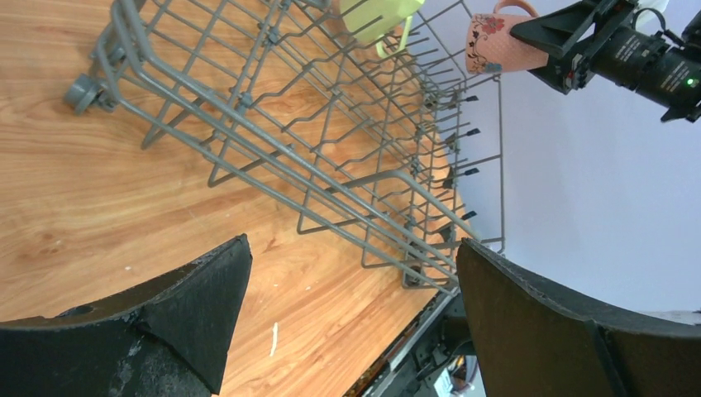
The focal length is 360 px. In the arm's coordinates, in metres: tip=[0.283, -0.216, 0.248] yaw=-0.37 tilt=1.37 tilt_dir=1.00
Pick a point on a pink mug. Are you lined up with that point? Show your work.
Pink mug: at (498, 53)
Where the gripper would land if it went straight down: (156, 295)
Gap right in the image ≈ 0.286 m
Gap up in the image ≈ 0.325 m
Image right, in the arm's axes = (cos(yaw), sin(yaw)) = (cos(-0.37), sin(-0.37)) = (0.932, -0.362)
Image up, in the arm's axes = (-sin(yaw), cos(yaw)) = (0.362, 0.932)
Move = gap right × image right + gap up × image up = 0.286 × (0.932, -0.362) + 0.325 × (0.362, 0.932) = (0.384, 0.199) m
Target = tip + move = (0.283, -0.216) + (0.384, 0.199) = (0.667, -0.017) m
Distance to move = √(0.384² + 0.199²) = 0.433 m
Lined up (within 0.02 m)? 0.433 ≥ 0.02, so no
